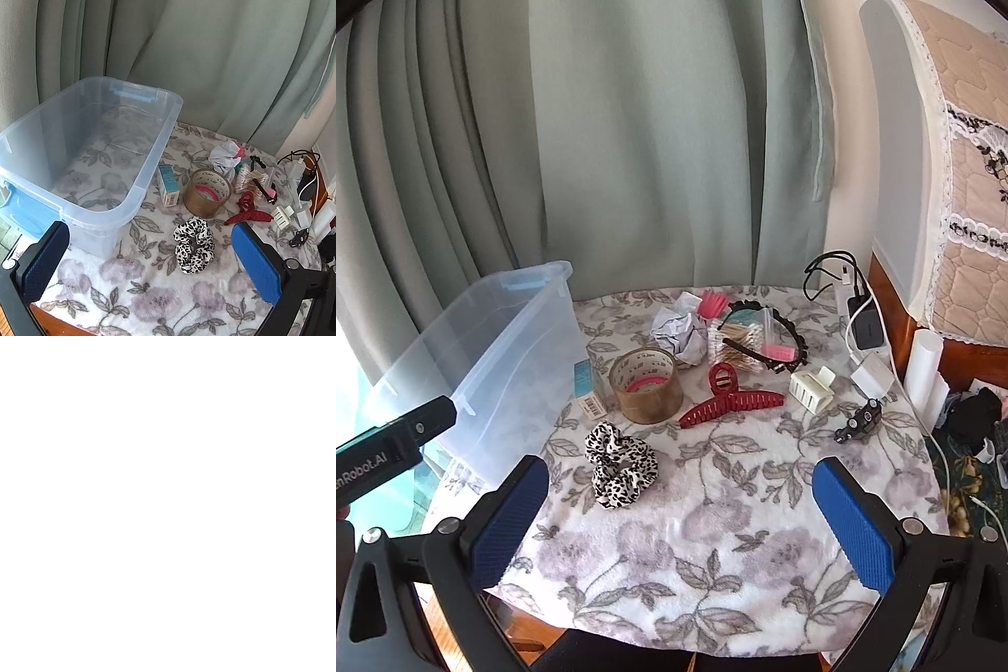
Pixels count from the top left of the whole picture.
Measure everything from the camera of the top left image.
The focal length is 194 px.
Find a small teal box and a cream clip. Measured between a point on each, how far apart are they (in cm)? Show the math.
Small teal box: pixel (168, 184), depth ~ 34.3 cm
Cream clip: pixel (283, 214), depth ~ 34.5 cm
Offset in the image plane ~ 27.8 cm
Depth offset = 34.5 - 34.3 = 0.2 cm
Distance = sqrt(offset in the image plane**2 + depth offset**2) = sqrt(27.8**2 + 0.2**2) = 27.8 cm
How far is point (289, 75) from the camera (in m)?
0.357
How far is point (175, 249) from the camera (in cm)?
29.3
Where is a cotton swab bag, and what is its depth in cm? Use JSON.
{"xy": [250, 176], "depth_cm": 38.1}
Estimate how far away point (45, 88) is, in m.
0.268
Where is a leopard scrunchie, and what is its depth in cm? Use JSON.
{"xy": [194, 245], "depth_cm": 29.0}
